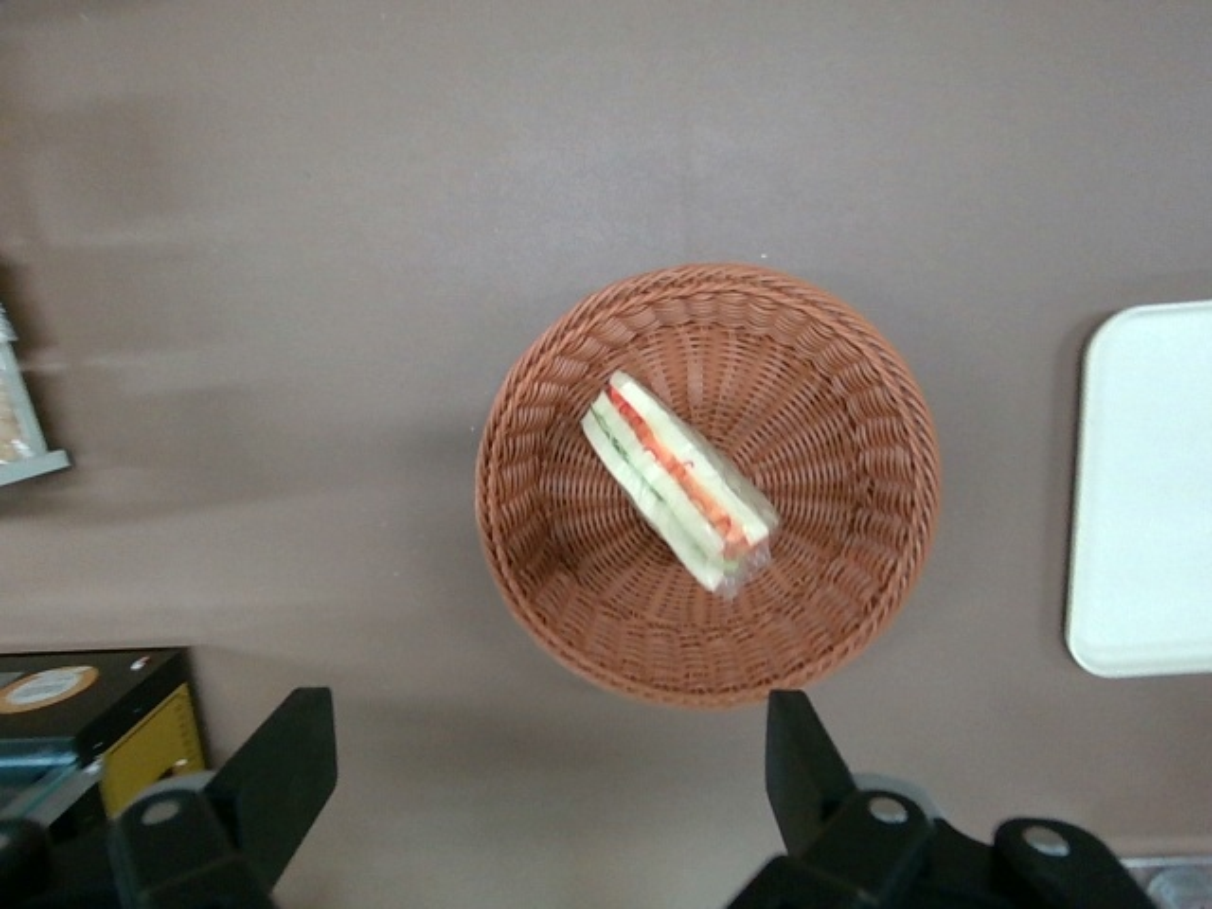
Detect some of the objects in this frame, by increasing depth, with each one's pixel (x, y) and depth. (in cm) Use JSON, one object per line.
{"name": "wrapped sandwich", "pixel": [707, 512], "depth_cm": 40.7}
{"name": "black and yellow box", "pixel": [82, 735], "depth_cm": 45.0}
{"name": "brown wicker basket", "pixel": [779, 372], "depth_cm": 48.4}
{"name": "light blue container", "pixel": [23, 449], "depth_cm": 49.2}
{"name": "white plastic tray", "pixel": [1140, 603], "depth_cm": 52.9}

